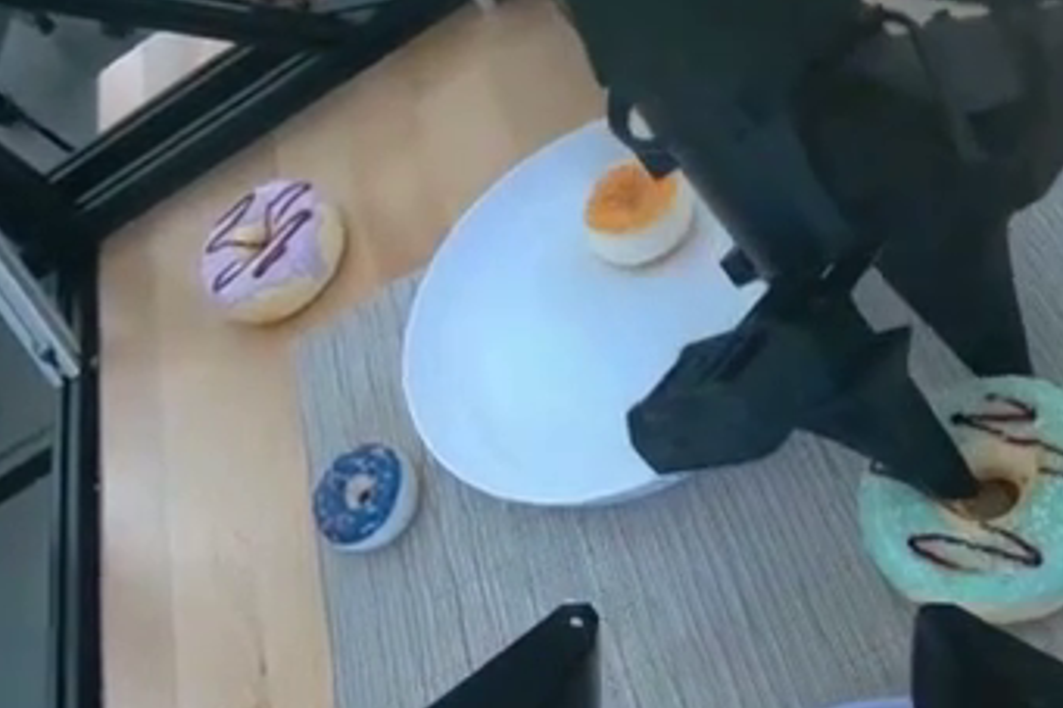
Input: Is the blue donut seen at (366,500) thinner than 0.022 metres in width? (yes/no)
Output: No.
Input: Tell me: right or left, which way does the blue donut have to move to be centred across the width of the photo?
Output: Right.
